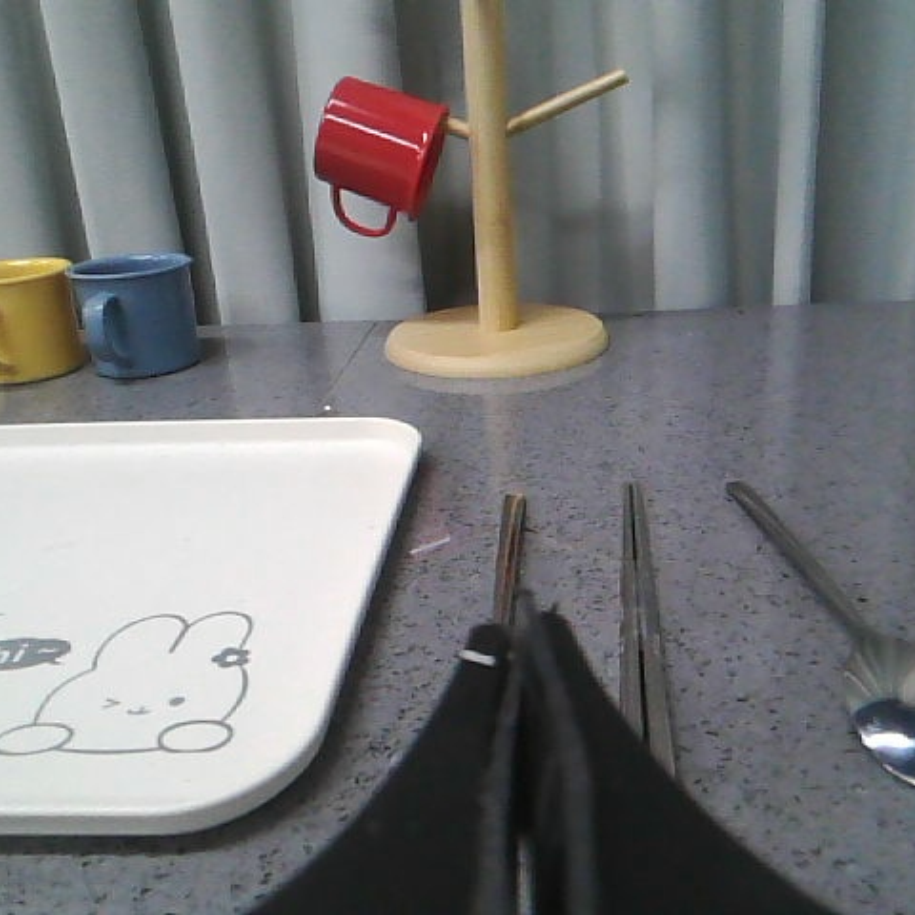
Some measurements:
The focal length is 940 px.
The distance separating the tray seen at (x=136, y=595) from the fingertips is 26.0 centimeters.
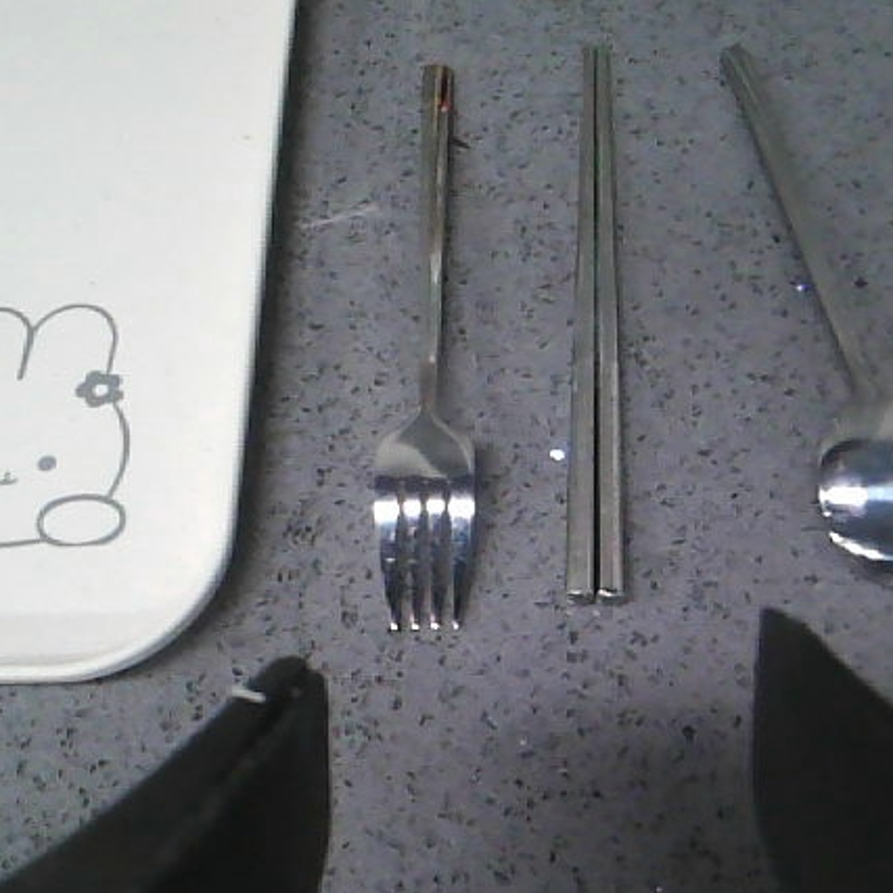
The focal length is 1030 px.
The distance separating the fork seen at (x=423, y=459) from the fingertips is 14.5 centimeters.
